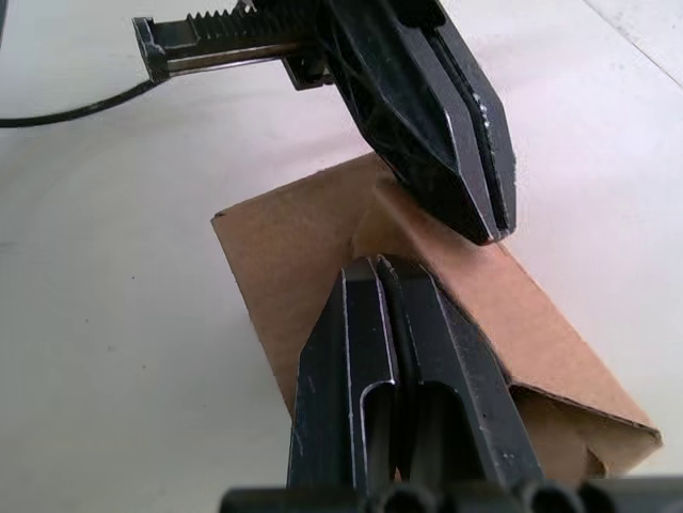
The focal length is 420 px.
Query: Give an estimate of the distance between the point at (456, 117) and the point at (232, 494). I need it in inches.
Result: 3 inches
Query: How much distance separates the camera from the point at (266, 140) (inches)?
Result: 9 inches
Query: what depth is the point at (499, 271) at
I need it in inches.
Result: 4 inches
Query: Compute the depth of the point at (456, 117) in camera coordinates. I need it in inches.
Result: 4 inches
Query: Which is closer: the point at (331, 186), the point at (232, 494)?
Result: the point at (232, 494)
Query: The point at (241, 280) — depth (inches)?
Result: 4 inches
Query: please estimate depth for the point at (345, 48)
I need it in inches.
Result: 4 inches
